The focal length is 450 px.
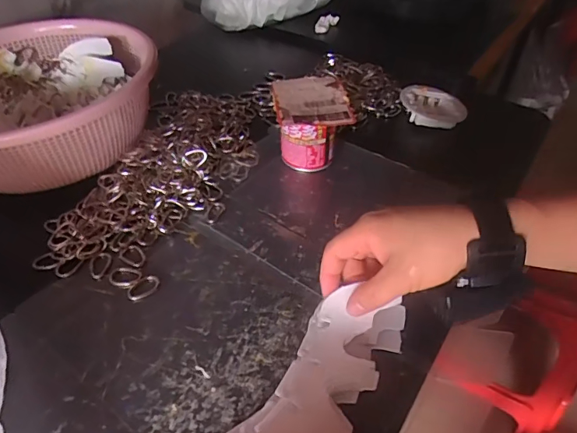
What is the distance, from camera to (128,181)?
1.565 ft

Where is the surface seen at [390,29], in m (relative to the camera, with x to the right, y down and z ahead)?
(0.195, -0.358, 0.857)

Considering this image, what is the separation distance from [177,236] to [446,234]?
0.269m

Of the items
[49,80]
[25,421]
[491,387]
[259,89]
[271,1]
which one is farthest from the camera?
[491,387]

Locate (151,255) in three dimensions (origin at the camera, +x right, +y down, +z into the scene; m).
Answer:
(-0.134, 0.038, 0.439)

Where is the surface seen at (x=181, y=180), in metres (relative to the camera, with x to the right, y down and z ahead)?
(-0.115, -0.039, 0.484)

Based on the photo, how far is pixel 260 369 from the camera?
0.350 metres

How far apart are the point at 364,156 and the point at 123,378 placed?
0.361 metres

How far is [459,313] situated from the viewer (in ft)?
1.076

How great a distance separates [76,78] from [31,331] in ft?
1.036

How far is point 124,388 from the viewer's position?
1.114 feet

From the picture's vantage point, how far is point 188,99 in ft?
2.035

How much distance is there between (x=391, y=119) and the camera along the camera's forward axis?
609mm

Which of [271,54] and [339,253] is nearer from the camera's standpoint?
[339,253]

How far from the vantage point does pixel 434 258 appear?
0.295 m

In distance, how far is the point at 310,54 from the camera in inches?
30.69

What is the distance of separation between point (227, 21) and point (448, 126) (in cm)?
45.1

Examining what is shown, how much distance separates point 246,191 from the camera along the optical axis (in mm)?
498

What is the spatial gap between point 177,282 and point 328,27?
58.3 cm

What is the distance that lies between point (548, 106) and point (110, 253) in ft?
7.105

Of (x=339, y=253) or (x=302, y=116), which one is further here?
(x=302, y=116)

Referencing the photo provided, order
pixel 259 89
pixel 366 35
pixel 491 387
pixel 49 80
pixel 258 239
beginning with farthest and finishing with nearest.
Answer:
pixel 491 387
pixel 366 35
pixel 259 89
pixel 49 80
pixel 258 239

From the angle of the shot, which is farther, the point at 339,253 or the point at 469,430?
the point at 469,430
